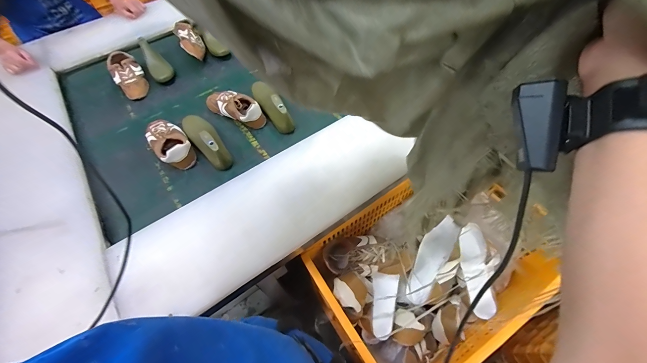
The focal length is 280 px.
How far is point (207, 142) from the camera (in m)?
0.740
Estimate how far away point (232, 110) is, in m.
0.826
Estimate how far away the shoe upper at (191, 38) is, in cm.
101.2
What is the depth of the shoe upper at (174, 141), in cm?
77.5
